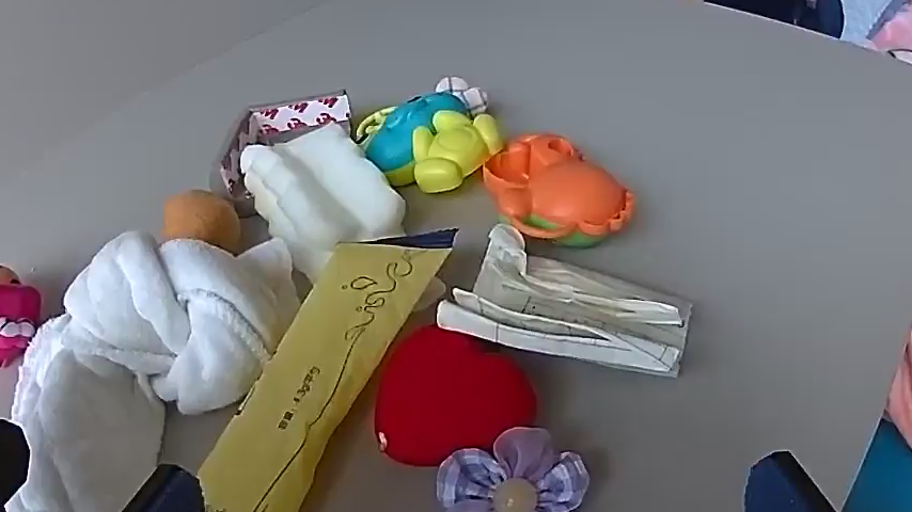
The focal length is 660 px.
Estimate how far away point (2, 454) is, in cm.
12.3
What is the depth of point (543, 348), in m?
0.189
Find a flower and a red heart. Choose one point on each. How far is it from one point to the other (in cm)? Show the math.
Flower: at (509, 498), depth ~ 16.7 cm
Red heart: at (450, 393), depth ~ 18.5 cm
Gap in the image plane ~ 3.0 cm
Depth gap = 18.5 - 16.7 = 1.8 cm
Distance = sqrt(gap in the image plane**2 + depth gap**2) = sqrt(3.0**2 + 1.8**2) = 3.5 cm
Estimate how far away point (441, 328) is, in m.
0.199
